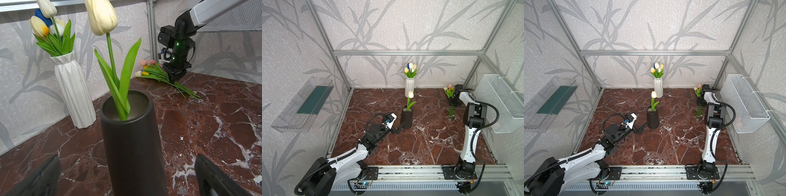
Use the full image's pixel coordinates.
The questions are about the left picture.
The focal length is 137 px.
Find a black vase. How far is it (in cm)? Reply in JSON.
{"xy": [133, 153], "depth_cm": 15.8}
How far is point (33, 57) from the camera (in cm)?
47.9
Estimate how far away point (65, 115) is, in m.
0.594
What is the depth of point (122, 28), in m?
0.712
